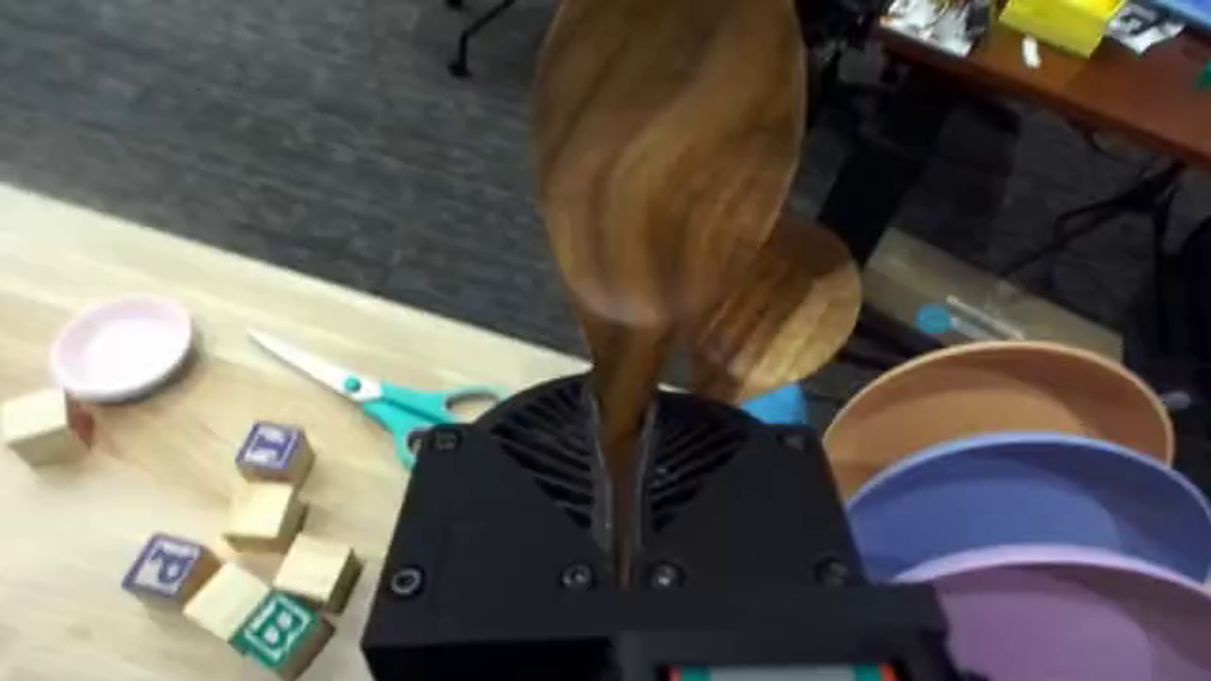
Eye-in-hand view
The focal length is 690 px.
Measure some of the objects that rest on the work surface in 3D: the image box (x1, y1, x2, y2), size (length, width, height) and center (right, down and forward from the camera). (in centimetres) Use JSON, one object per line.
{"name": "wooden letter block", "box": [123, 533, 221, 609], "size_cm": [3.3, 3.1, 3.1], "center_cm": [-22.9, 12.8, 37.4]}
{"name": "wooden letter block", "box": [272, 535, 361, 613], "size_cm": [3.4, 3.1, 3.1], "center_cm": [-15.7, 13.2, 38.4]}
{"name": "wooden letter block", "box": [223, 482, 305, 550], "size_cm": [3.3, 3.2, 3.2], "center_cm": [-19.2, 10.5, 39.8]}
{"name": "wooden letter block", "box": [237, 422, 314, 486], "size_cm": [3.4, 3.1, 3.2], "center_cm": [-19.8, 7.3, 42.2]}

